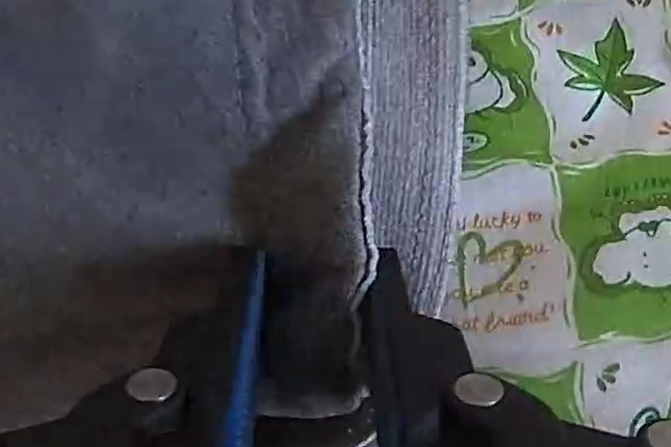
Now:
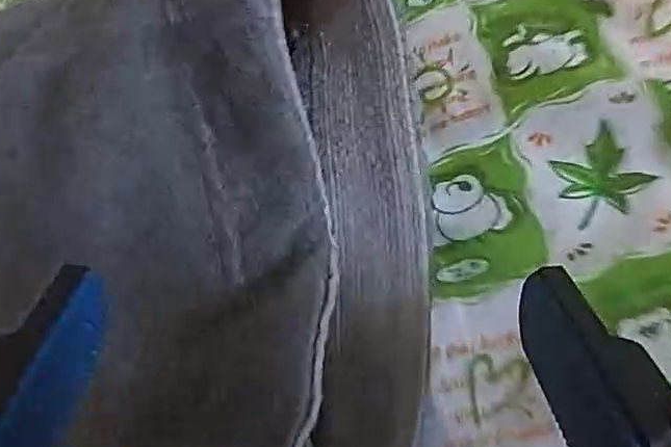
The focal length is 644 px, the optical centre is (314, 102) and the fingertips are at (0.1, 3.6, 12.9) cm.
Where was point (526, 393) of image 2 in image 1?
[519, 277]
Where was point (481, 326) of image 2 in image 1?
[475, 203]
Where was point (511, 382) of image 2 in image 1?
[503, 264]
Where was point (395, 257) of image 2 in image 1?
[433, 115]
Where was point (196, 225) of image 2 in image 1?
[218, 52]
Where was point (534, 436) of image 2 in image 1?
[524, 323]
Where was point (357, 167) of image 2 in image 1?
[400, 19]
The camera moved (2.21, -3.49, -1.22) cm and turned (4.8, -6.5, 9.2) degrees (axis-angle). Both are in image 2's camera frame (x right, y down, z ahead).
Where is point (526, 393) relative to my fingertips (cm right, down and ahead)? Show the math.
In image 1: (519, 277)
Lens distortion: too large to triangulate
Depth by eye ≈ 17.1 cm
Right of the camera ≈ 6.4 cm
Down from the camera ≈ 8.7 cm
Offset = (right, down, depth) − fingertips = (6.4, 8.7, 17.1) − (0.1, 3.6, 12.9) = (6.3, 5.1, 4.2) cm
Between the fingers? no
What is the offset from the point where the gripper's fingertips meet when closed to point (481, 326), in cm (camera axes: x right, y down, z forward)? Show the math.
In image 1: (475, 203)
Lens distortion: significant, but it mostly cancels in the depth
Without the rotation = (475, 203) rotated by (-4.8, 6.5, -9.2) degrees = (578, 229)
Disparity in x = 578 − 481 = 97 px
Pixels from centre = 578 − 314 = 264 px
Depth = (focal length × move right − pixels from centre × move ahead) ÷ disparity = (644 × 2.21 − 264 × (-1.22)) ÷ 97 = (1423.24 − (-322.08)) ÷ 97 = 1745.32 ÷ 97 = 18.0 cm
Right of the camera ≈ 5.0 cm
Down from the camera ≈ 6.7 cm
Offset = (right, down, depth) − fingertips = (5.0, 6.7, 18.0) − (0.1, 3.6, 12.9) = (4.9, 3.1, 5.1) cm
Between the fingers? no
